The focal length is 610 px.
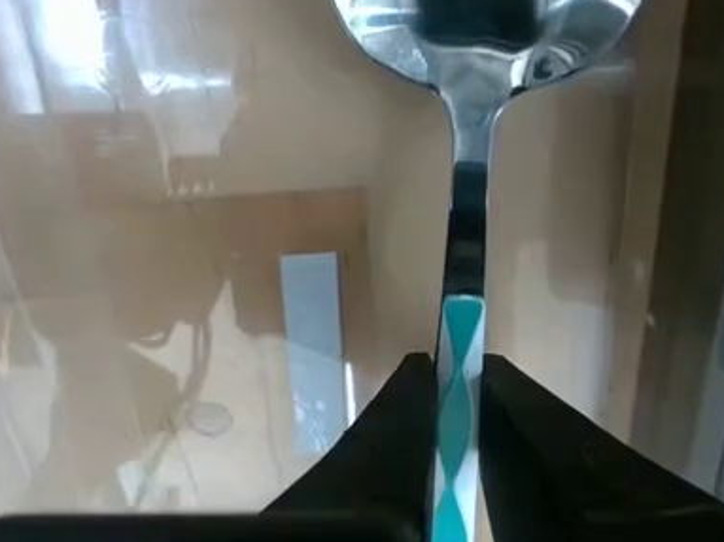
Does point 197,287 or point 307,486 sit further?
point 197,287

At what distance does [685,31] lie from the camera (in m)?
0.093

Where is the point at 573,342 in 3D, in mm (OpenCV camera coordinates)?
(41, 14, 115)

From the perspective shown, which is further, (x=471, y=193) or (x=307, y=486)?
(x=471, y=193)

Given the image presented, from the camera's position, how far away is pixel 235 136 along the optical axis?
97mm

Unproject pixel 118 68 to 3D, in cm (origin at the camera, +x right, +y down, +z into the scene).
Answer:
(-3.5, -2.9, 9.2)

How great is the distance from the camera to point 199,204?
101 mm

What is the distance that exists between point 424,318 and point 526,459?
41mm

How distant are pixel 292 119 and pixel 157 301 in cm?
3.9

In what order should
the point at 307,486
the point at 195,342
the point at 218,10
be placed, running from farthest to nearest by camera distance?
the point at 195,342 > the point at 218,10 > the point at 307,486

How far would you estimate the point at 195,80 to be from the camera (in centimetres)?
9.4

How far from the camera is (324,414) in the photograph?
0.385 ft

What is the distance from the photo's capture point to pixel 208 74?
0.306ft

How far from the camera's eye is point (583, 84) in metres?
0.096

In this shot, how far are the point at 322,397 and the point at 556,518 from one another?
0.059 metres

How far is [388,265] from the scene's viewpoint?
0.107 meters

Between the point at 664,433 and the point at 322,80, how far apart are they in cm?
9.9

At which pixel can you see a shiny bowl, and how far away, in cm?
(490, 2), 7.9 cm
